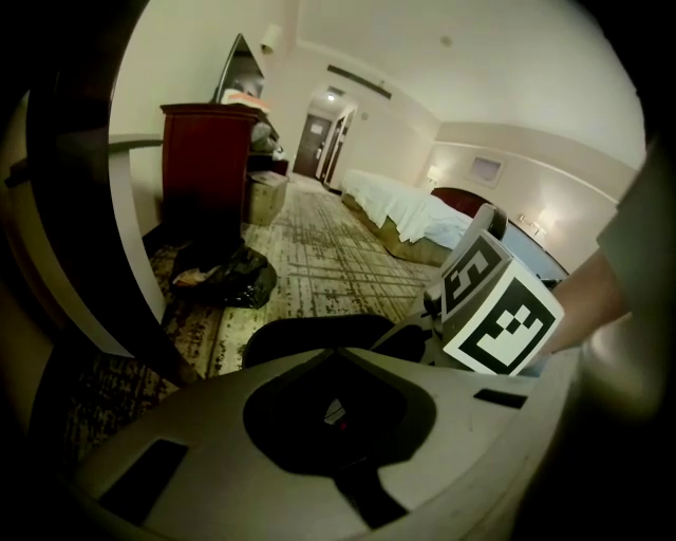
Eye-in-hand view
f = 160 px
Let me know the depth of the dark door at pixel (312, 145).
Around 391.5 cm.
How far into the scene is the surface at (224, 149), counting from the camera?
Roughly 49.3 cm.
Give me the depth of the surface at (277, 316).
Around 57.6 cm.
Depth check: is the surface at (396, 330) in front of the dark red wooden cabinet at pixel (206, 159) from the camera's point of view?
Yes
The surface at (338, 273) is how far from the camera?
Close to 93.9 cm.
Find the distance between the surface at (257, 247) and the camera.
That's 88.1 cm.
